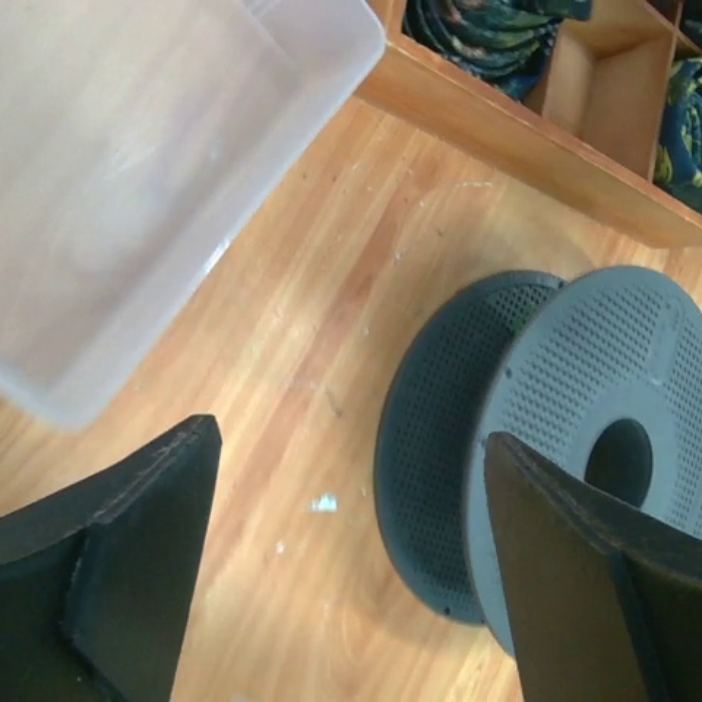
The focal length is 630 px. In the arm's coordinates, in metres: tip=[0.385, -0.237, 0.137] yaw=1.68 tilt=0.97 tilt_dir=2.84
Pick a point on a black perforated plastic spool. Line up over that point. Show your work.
Black perforated plastic spool: at (457, 351)
Where the gripper would land: (200, 396)
Offset right in the picture ≈ 0.133 m
Offset up in the picture ≈ 0.020 m
Picture right, in the arm's axes = (cos(yaw), sin(yaw)) = (cos(1.68), sin(1.68)) = (-0.109, 0.994)
Picture up, in the arm's axes = (-sin(yaw), cos(yaw)) = (-0.994, -0.109)
Move = offset right × picture right + offset up × picture up = 0.133 × (-0.109, 0.994) + 0.020 × (-0.994, -0.109) = (-0.034, 0.130) m
New position = tip + move = (0.385, -0.237) + (-0.034, 0.130) = (0.351, -0.107) m
Distance to move = √((-0.034)² + 0.130²) = 0.134 m
Lined up before the move (within 0.02 m)? 0.134 ≥ 0.02, so no
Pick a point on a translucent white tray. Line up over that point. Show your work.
Translucent white tray: at (8, 160)
Where the gripper would land: (200, 396)
Offset right in the picture ≈ -0.071 m
Offset up in the picture ≈ 0.081 m
Picture right, in the arm's axes = (cos(yaw), sin(yaw)) = (cos(1.68), sin(1.68)) = (-0.109, 0.994)
Picture up, in the arm's axes = (-sin(yaw), cos(yaw)) = (-0.994, -0.109)
Move = offset right × picture right + offset up × picture up = -0.071 × (-0.109, 0.994) + 0.081 × (-0.994, -0.109) = (-0.073, -0.079) m
New position = tip + move = (0.385, -0.237) + (-0.073, -0.079) = (0.312, -0.316) m
Distance to move = √((-0.073)² + (-0.079)²) = 0.108 m
Lined up before the move (within 0.02 m)? 0.108 ≥ 0.02, so no
